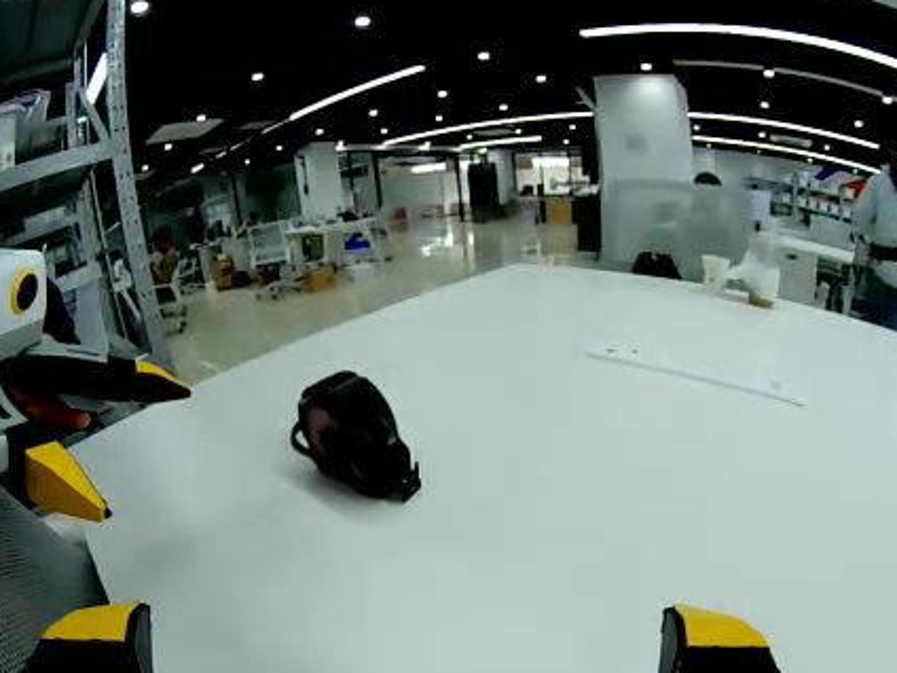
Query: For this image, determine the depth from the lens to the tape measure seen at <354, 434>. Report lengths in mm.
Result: 327 millimetres
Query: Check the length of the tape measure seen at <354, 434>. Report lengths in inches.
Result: 4.6 inches
